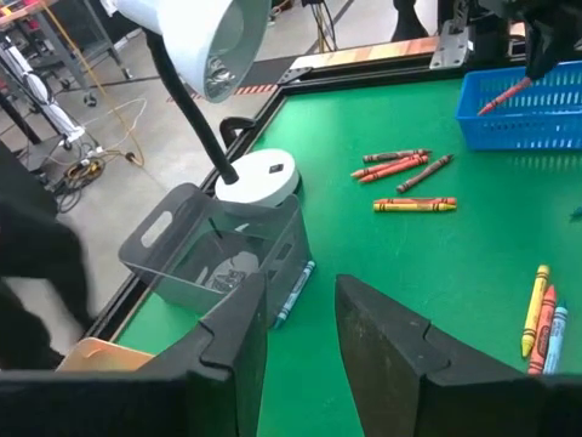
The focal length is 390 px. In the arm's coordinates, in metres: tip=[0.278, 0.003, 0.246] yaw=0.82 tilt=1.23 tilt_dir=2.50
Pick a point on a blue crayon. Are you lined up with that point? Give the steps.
Blue crayon: at (289, 305)
Where the gripper would land if it went straight down: below the image
Error right in the image ≈ -0.061 m
Error up in the image ≈ 0.192 m
Image right, in the arm's axes = (cos(yaw), sin(yaw)) = (cos(0.82), sin(0.82)) = (0.682, 0.731)
Image up, in the arm's axes = (-sin(yaw), cos(yaw)) = (-0.731, 0.682)
Move = error right × image right + error up × image up = -0.061 × (0.682, 0.731) + 0.192 × (-0.731, 0.682) = (-0.182, 0.086) m
Target = tip + move = (0.278, 0.003) + (-0.182, 0.086) = (0.096, 0.089) m
Length of the move = √((-0.182)² + 0.086²) = 0.201 m
Lined up (within 0.02 m)? 0.201 ≥ 0.02, so no
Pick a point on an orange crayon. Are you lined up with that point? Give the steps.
Orange crayon: at (538, 352)
Where the gripper would land if it went straight down: below the image
Error right in the image ≈ 0.139 m
Error up in the image ≈ 0.096 m
Image right, in the arm's axes = (cos(yaw), sin(yaw)) = (cos(0.82), sin(0.82)) = (0.682, 0.731)
Image up, in the arm's axes = (-sin(yaw), cos(yaw)) = (-0.731, 0.682)
Move = error right × image right + error up × image up = 0.139 × (0.682, 0.731) + 0.096 × (-0.731, 0.682) = (0.025, 0.167) m
Target = tip + move = (0.278, 0.003) + (0.025, 0.167) = (0.303, 0.170) m
Length of the move = √(0.025² + 0.167²) = 0.169 m
Lined up (within 0.02 m)? 0.169 ≥ 0.02, so no
